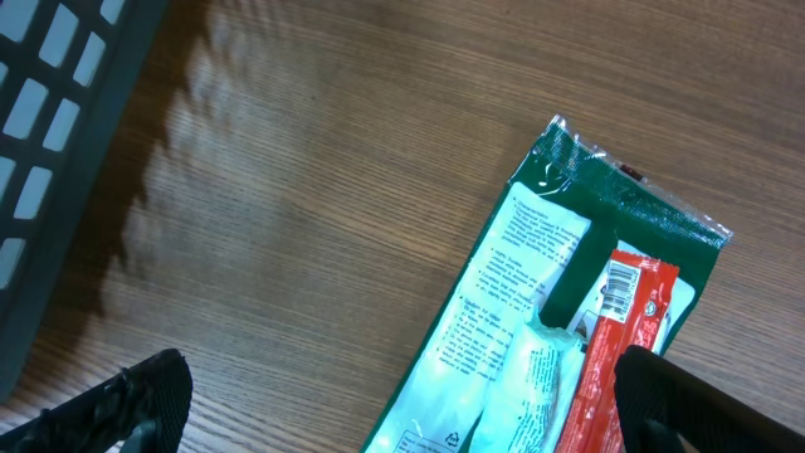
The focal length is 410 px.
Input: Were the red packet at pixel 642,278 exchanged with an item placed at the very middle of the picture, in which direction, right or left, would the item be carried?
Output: Right
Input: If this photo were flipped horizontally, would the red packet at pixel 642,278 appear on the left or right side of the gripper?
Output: Left
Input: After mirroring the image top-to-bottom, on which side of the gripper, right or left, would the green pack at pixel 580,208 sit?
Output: Right
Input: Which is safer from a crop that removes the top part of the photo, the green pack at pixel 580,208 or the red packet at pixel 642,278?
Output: The red packet
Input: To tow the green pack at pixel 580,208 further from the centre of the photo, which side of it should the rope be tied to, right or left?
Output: Right
